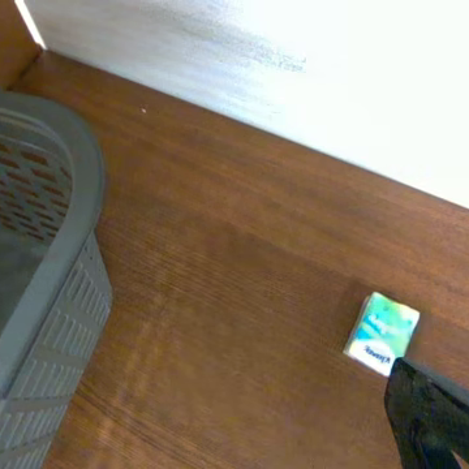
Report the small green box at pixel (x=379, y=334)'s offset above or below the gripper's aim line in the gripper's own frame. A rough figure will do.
Down: 22 cm.

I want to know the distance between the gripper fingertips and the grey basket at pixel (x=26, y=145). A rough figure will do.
25 cm.

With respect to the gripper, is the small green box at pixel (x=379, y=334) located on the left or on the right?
Right.

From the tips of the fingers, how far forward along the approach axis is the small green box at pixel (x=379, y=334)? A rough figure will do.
29 cm.

